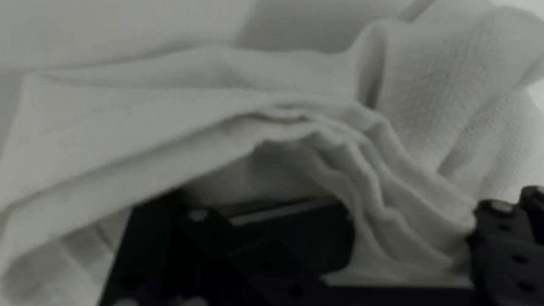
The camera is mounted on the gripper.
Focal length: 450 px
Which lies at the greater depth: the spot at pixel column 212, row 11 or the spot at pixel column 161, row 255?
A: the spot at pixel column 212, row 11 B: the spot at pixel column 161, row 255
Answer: A
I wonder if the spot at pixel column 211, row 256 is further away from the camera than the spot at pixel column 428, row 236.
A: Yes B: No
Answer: B
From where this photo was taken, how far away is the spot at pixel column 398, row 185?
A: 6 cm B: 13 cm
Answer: B
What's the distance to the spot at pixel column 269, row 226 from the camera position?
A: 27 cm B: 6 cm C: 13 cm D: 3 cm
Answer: C
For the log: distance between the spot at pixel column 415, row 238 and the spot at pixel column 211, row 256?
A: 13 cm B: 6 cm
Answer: B
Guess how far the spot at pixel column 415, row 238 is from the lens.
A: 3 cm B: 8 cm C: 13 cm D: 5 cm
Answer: C
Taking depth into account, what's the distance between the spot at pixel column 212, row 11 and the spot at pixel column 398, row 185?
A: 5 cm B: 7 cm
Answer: B
